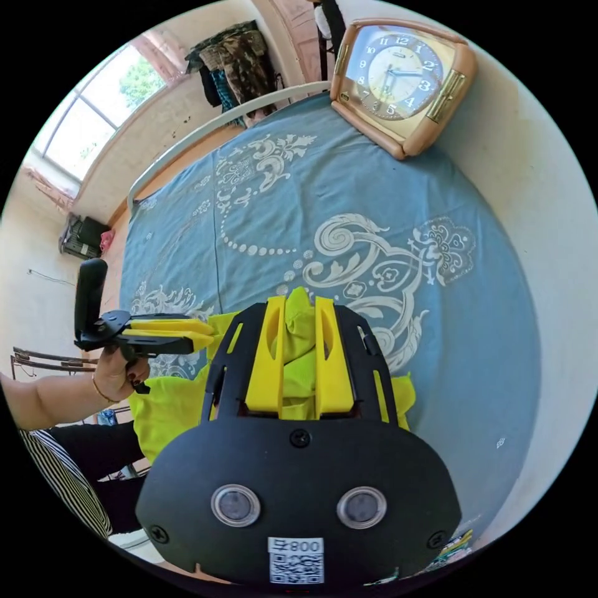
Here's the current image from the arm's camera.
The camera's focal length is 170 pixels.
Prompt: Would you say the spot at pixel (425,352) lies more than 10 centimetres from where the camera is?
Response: Yes

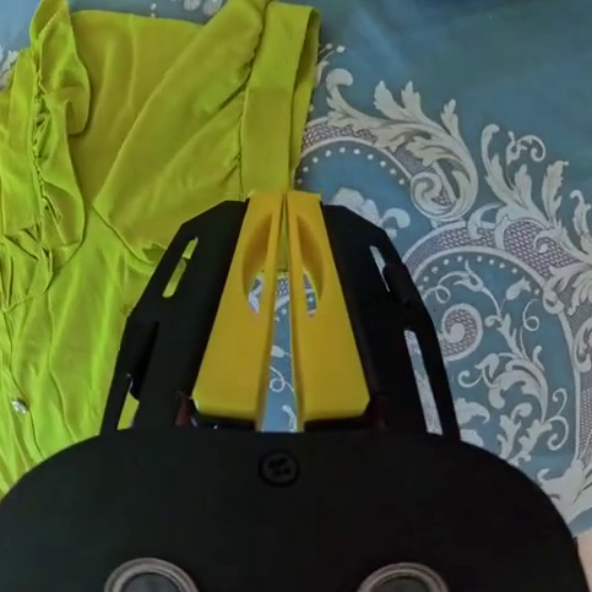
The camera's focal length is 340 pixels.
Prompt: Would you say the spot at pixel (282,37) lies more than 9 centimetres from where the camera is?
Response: Yes

